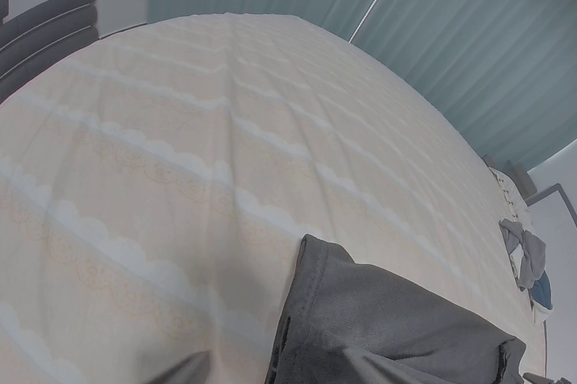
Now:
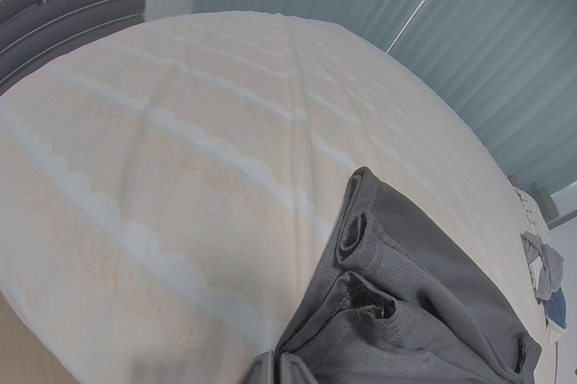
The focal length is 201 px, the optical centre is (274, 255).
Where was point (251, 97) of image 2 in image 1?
[164, 153]
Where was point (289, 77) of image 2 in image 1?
[218, 105]
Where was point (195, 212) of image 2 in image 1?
[110, 346]
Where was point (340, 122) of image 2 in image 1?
[280, 160]
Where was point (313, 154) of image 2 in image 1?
[238, 226]
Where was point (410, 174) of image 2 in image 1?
[370, 208]
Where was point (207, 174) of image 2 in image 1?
[113, 294]
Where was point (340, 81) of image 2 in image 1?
[287, 94]
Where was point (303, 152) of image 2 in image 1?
[224, 229]
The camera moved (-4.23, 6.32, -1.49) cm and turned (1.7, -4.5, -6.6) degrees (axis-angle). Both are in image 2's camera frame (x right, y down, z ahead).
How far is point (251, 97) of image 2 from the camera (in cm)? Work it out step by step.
Same point in image 1: (164, 153)
Lens distortion: too large to triangulate
Depth by eye ~ 15.3 cm
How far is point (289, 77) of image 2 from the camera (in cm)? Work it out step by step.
Same point in image 1: (218, 105)
Lens distortion: too large to triangulate
Depth by eye ~ 18.8 cm
